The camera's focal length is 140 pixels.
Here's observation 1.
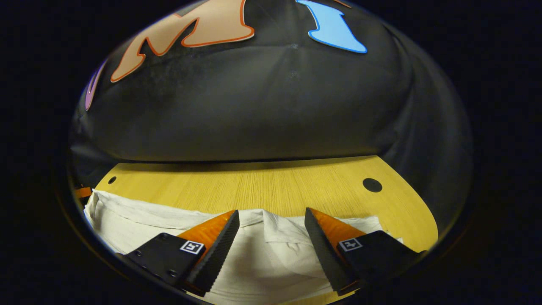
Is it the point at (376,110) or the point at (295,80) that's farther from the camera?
The point at (376,110)
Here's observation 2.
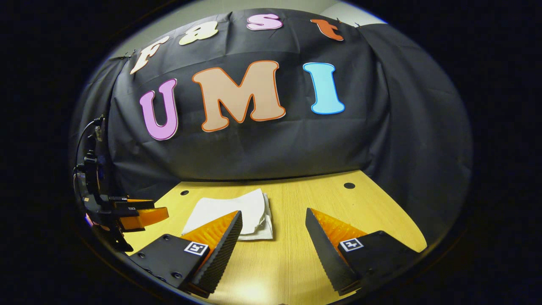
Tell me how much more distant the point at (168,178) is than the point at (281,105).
0.121 metres
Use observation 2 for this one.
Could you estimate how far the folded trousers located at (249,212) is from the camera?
0.395 metres
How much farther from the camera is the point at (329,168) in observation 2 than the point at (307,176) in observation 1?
0.340 metres
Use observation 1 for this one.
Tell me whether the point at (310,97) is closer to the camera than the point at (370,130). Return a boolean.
True
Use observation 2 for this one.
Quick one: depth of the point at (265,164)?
0.617 metres
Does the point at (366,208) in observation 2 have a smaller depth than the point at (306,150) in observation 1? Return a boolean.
False
